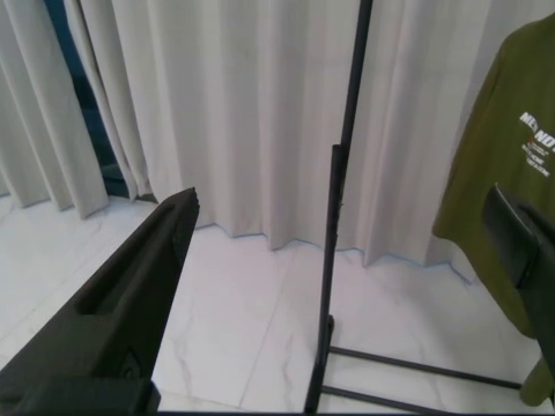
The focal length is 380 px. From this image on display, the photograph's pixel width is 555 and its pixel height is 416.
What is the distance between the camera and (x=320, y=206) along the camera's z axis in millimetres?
1546

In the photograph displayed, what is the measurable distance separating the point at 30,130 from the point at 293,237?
1.19 meters

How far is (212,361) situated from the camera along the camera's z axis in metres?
1.19

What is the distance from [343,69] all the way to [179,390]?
111.7 centimetres

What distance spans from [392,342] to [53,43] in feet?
5.52

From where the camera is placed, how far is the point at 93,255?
1.59 meters

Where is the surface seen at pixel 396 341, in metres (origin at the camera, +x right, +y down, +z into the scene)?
(0.403, 0.452, 1.236)

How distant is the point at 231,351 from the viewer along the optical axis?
1216mm

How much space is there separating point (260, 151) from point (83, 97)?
0.79 m

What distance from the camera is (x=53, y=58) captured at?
152.8 cm

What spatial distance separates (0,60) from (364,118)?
55.53 inches

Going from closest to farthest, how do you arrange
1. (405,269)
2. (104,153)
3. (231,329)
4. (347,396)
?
(347,396) < (231,329) < (405,269) < (104,153)

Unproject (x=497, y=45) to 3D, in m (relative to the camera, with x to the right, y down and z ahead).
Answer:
(0.667, -0.493, 1.076)

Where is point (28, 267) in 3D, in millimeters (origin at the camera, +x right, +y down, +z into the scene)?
(-966, 233, 1539)

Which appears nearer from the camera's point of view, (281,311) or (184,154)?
(281,311)

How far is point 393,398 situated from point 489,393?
0.30 meters

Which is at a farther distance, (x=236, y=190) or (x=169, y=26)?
(x=236, y=190)

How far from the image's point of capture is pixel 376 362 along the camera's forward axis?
1166mm

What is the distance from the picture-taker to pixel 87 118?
1.69 m

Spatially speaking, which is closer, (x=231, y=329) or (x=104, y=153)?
(x=231, y=329)

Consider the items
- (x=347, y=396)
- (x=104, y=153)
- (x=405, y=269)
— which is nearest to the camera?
(x=347, y=396)

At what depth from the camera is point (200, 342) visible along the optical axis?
1.24 metres

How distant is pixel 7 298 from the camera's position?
1.40 metres
